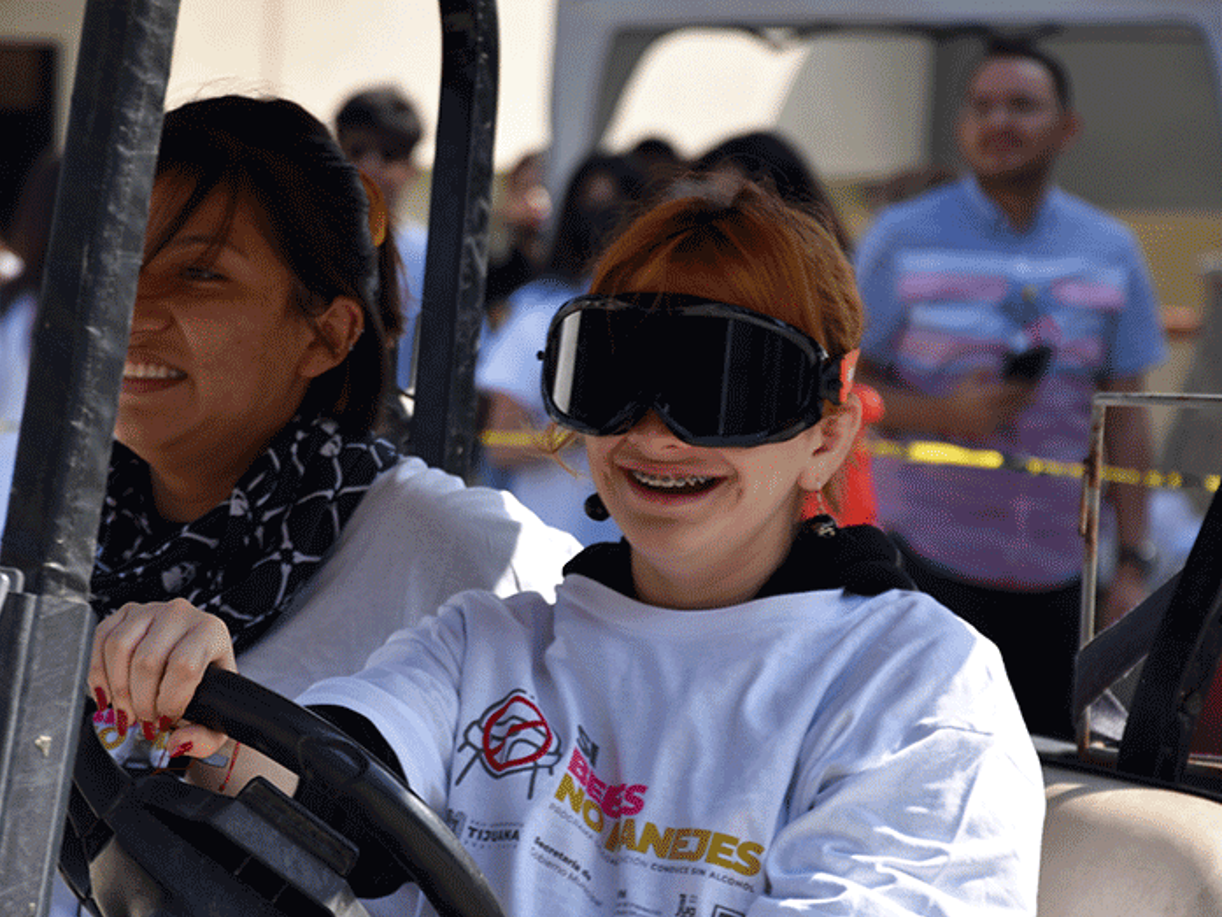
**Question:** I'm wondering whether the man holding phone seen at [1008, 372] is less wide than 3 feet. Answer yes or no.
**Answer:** Yes.

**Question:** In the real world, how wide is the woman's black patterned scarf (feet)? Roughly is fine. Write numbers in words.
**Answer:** One foot.

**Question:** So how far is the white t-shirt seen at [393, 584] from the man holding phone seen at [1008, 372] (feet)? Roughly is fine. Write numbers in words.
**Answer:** Seven feet.

